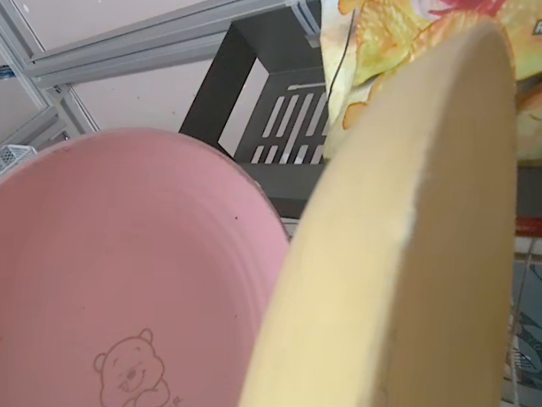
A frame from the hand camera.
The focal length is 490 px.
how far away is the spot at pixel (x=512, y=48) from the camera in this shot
Approximately 20.1 centimetres
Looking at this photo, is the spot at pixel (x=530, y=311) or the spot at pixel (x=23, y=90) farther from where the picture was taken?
The spot at pixel (x=23, y=90)
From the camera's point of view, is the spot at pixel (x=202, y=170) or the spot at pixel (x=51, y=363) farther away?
The spot at pixel (x=202, y=170)
